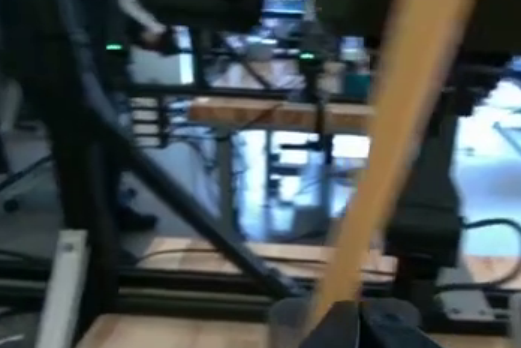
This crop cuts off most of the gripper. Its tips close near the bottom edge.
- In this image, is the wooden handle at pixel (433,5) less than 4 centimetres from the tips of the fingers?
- No.
